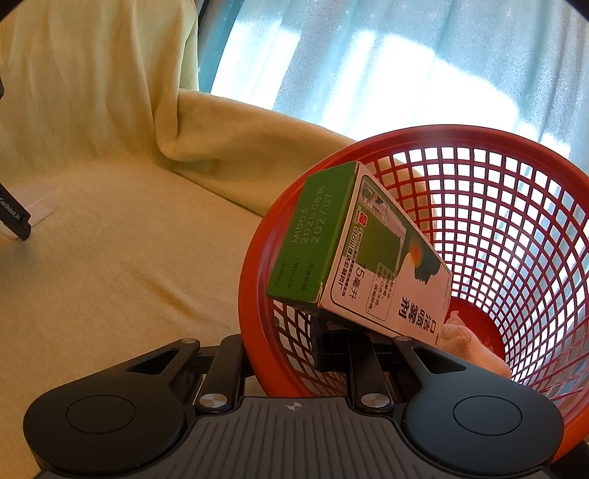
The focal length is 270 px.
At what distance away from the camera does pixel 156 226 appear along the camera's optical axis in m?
0.337

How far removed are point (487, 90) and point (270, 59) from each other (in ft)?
1.553

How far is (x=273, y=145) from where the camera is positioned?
16.48 inches

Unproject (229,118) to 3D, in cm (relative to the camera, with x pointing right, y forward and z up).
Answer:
(-11.9, 43.5, 23.6)

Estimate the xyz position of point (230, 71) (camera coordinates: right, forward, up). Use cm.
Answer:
(-15.4, 52.6, 42.2)

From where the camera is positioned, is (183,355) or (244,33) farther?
(244,33)

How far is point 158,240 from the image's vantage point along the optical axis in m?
0.312

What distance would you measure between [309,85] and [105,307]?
0.531 m

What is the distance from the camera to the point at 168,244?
31.4 centimetres

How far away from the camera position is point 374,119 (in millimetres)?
514

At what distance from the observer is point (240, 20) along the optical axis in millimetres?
462

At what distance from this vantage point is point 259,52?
0.490m

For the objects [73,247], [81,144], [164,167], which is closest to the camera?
[73,247]

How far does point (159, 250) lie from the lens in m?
0.299

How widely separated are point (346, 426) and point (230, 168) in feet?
1.560

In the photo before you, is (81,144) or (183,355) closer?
(183,355)

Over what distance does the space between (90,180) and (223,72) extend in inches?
15.47

